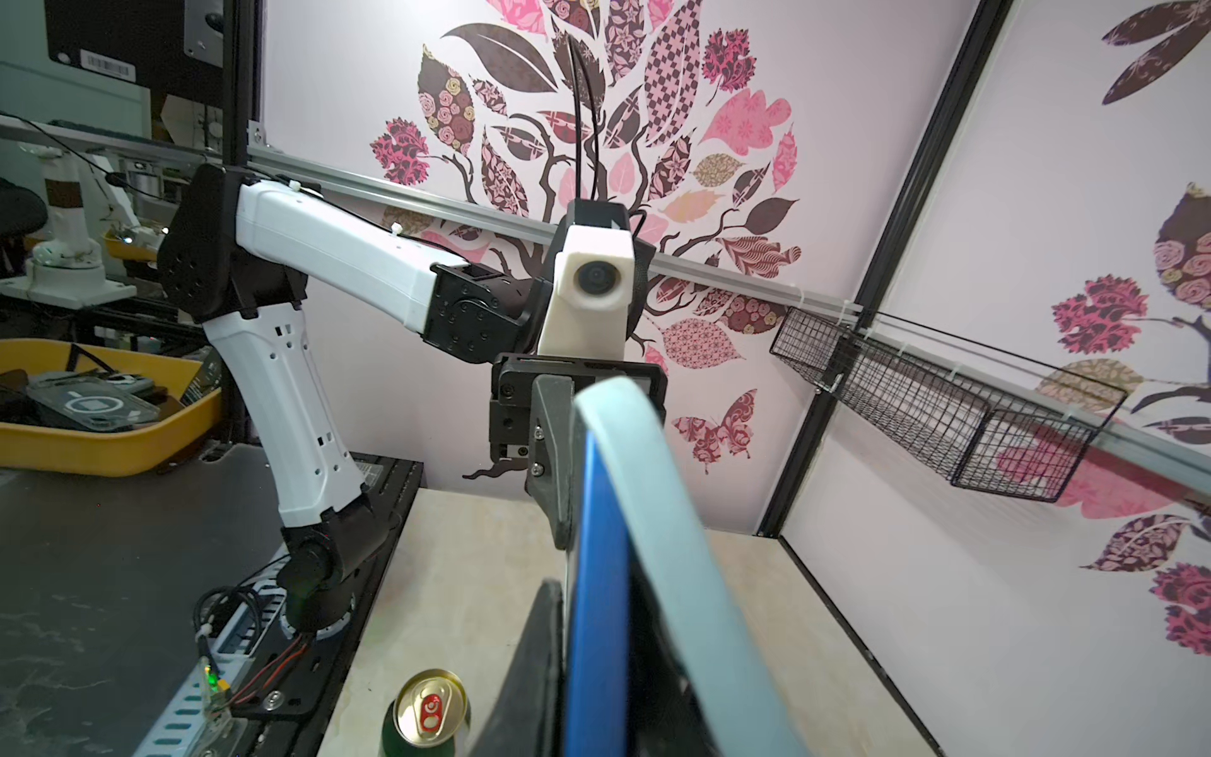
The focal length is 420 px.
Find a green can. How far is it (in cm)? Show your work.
Location: (426, 721)
Endpoints: (385, 712), (470, 712)
Apparent size = 470 - 385 = 85 px
Real size ~ 6.2 cm
Depth = focal length * real size / apparent size = 420 * 6.2 / 85 = 30.6 cm
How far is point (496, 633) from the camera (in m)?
0.522
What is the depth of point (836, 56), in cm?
65.8
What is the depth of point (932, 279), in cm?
68.4
